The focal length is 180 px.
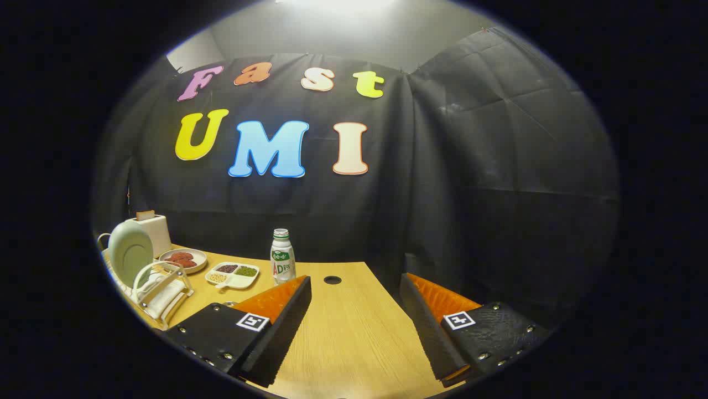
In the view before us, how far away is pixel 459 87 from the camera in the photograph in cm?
55.4

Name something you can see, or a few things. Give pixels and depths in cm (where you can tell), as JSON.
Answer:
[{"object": "dish rack", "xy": [160, 293]}, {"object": "bench", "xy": [354, 332], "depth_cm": 26.4}, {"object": "plate", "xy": [130, 252]}]

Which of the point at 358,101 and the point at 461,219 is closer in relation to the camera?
the point at 461,219

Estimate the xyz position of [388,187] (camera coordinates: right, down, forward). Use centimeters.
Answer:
(14.5, -11.0, 87.0)

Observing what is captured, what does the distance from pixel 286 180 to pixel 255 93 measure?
617 millimetres

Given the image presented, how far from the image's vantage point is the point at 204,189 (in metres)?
0.601

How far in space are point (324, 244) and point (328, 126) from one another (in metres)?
0.649

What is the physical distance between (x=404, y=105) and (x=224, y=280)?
3.926 ft

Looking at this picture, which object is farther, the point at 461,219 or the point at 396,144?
the point at 396,144

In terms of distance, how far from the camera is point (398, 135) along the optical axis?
0.875 m

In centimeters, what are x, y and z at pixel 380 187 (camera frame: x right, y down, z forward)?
(10.6, -10.9, 86.3)

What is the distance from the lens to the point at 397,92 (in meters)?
0.873

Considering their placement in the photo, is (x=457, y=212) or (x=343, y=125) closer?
(x=457, y=212)

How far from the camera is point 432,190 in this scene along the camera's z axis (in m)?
0.730

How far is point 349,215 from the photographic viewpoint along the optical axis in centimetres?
82.6

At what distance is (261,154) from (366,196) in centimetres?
53.8

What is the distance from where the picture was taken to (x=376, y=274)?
853mm

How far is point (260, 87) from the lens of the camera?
667mm
